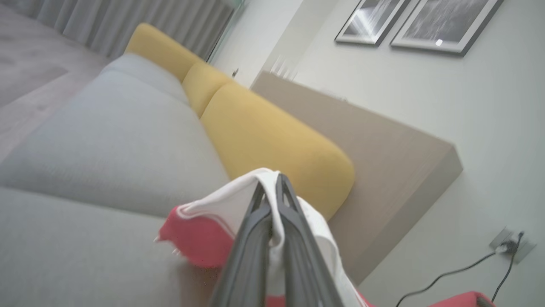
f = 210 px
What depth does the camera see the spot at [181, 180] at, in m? 0.58 m
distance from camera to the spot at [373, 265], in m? 0.87 m
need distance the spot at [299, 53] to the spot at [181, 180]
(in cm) 172 cm
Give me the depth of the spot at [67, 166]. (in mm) 400 mm
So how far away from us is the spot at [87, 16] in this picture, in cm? 242 cm
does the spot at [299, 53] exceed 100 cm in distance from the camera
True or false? true
